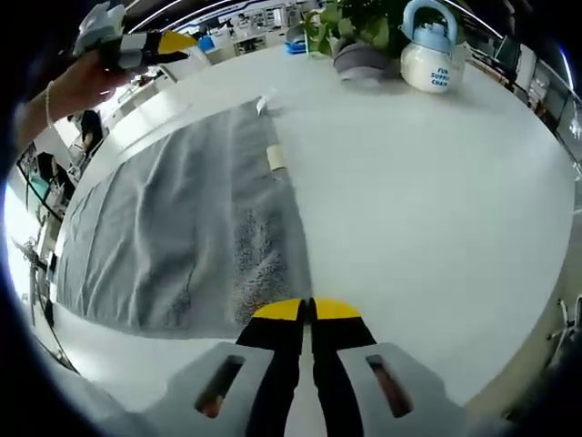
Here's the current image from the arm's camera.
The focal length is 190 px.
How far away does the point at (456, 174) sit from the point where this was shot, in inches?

Roughly 6in from the viewpoint.

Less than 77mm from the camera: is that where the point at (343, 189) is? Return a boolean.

false

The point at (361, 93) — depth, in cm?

Looks like 27cm.

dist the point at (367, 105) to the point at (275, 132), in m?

Approximately 0.15m.

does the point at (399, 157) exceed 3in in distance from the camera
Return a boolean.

true

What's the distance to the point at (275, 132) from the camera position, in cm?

I'd say 23cm.

